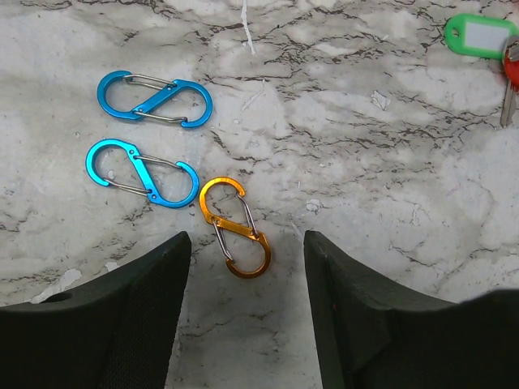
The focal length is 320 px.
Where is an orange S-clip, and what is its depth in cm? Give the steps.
Position in the image: (247, 231)
Edge pixels: (213, 178), (257, 276)
Span in the image = sqrt((257 - 213)**2 + (276 - 178)**2) = 107 px
Actual span ~ 5.2 cm
Depth = focal length * actual span / span in the image = 320 * 5.2 / 107 = 15.6 cm
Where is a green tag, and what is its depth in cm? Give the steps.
Position in the image: (476, 36)
Edge pixels: (478, 56), (484, 17)
Span in the image = sqrt((484 - 478)**2 + (56 - 17)**2) = 39 px
Actual span ~ 2.3 cm
Depth = focal length * actual span / span in the image = 320 * 2.3 / 39 = 18.9 cm
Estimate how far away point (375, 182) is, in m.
0.170
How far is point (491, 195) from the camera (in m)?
0.181
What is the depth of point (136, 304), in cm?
8.3
